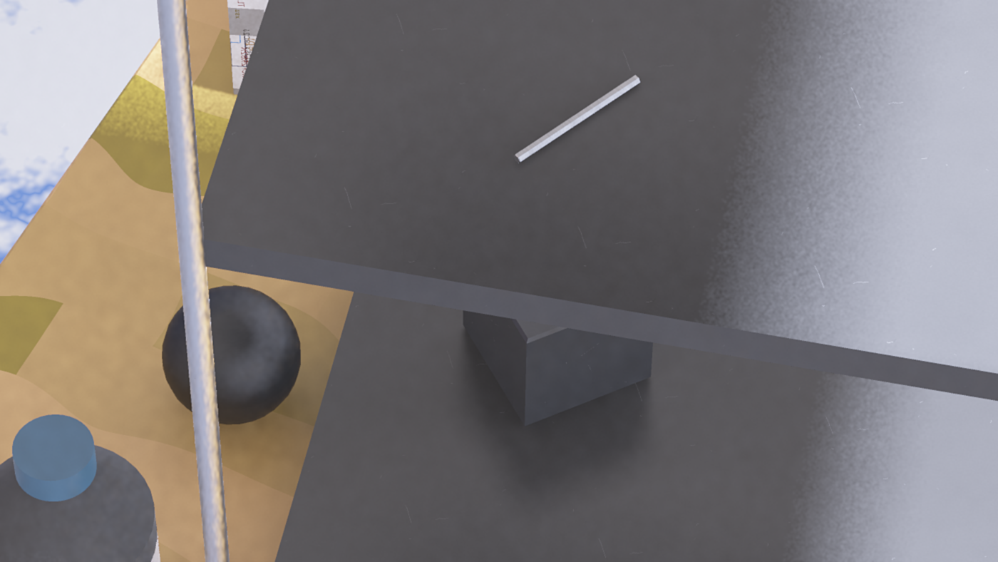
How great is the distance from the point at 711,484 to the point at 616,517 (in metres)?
0.042

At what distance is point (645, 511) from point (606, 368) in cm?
6.2

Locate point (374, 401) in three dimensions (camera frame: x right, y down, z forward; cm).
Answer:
(-5.1, 4.9, 165.2)

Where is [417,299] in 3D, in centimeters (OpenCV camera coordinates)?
(-2.7, 0.6, 133.0)

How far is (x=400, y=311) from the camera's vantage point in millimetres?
1682

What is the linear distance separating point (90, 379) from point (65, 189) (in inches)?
4.08

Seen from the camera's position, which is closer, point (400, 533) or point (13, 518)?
point (13, 518)

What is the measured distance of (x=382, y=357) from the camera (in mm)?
1667

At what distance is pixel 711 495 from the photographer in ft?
5.331

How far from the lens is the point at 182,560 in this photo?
1.621m

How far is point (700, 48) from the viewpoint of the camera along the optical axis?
54.42 inches

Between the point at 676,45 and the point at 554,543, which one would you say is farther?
the point at 554,543

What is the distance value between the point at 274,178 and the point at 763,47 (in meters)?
0.175

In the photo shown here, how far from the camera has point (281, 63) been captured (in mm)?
1377

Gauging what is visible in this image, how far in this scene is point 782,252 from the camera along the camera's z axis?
1327mm

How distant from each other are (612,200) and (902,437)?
13.40 inches

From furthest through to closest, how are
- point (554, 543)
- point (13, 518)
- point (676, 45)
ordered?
point (554, 543), point (13, 518), point (676, 45)

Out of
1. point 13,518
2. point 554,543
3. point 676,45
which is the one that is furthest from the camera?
point 554,543

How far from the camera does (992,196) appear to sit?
1343mm

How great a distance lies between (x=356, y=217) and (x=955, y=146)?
20.3 cm

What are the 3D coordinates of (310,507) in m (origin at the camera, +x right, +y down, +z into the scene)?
(-0.076, 0.091, 1.620)

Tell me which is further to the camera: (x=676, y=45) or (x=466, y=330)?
(x=466, y=330)

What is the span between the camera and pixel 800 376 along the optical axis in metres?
1.662
